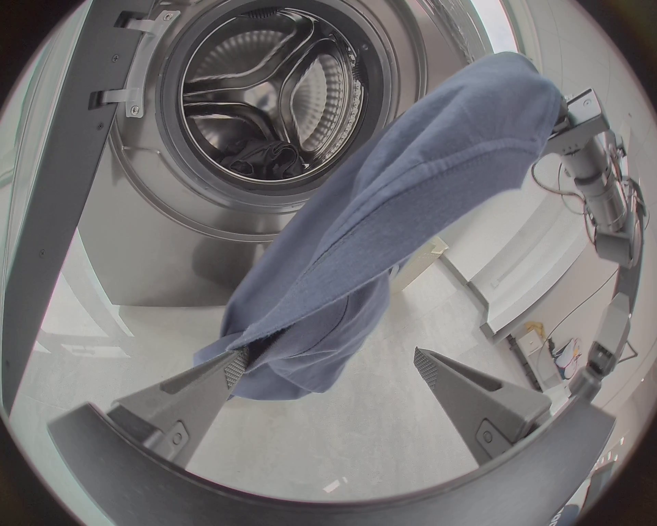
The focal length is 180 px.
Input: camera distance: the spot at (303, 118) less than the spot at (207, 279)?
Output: No
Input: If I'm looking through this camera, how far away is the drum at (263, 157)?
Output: I'd say 30cm.
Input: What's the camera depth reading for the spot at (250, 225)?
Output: The spot at (250, 225) sits about 29cm away.
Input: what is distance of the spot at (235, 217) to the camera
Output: Approximately 26cm.
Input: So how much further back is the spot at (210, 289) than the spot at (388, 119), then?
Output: About 11cm further away.
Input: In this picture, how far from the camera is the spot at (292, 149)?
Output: Maybe 31cm.
